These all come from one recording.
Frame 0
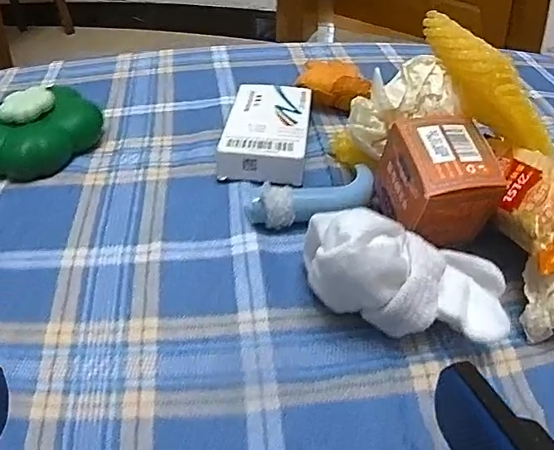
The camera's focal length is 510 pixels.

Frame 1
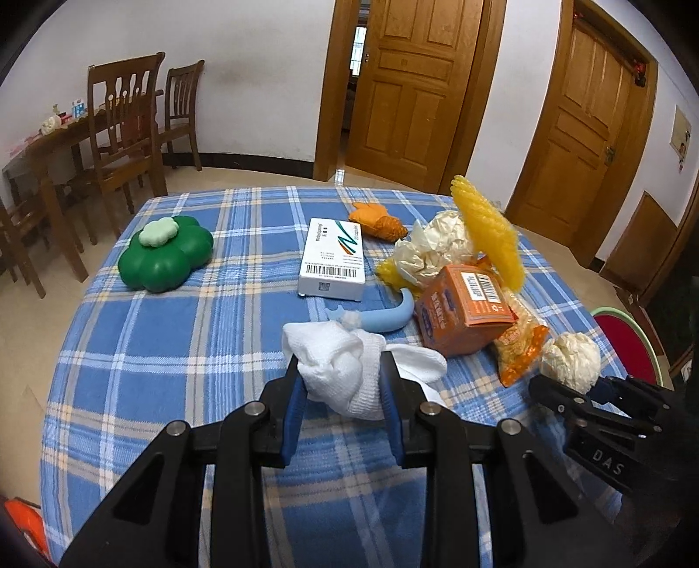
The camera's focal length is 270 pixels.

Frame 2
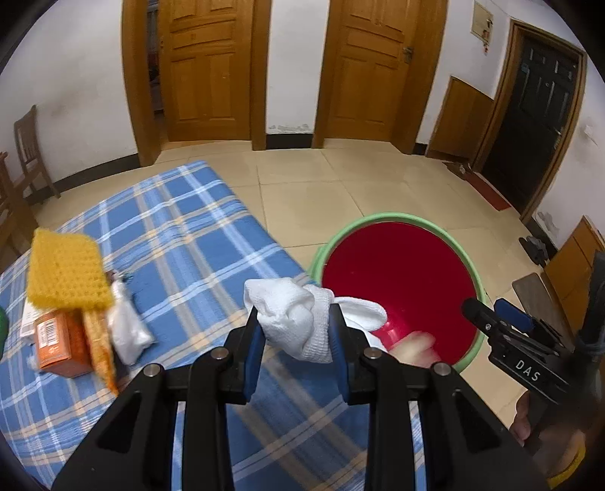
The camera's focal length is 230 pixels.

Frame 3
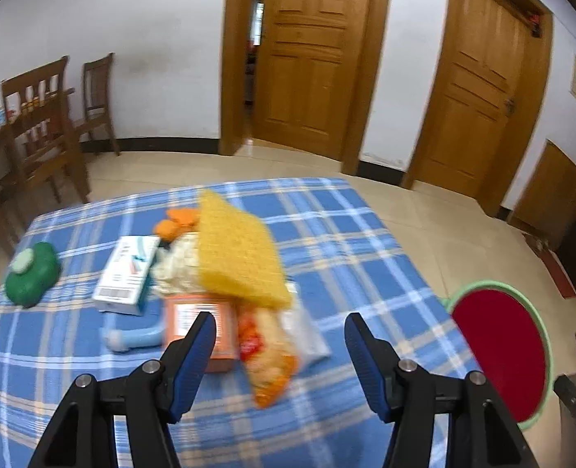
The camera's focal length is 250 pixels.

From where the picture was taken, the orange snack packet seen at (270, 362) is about 151 millimetres away.
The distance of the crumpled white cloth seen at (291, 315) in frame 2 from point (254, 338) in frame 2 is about 21 millimetres.
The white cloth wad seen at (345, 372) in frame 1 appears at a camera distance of 100 millimetres.
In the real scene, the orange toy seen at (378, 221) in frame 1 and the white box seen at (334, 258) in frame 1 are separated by 74 millimetres, point to point.
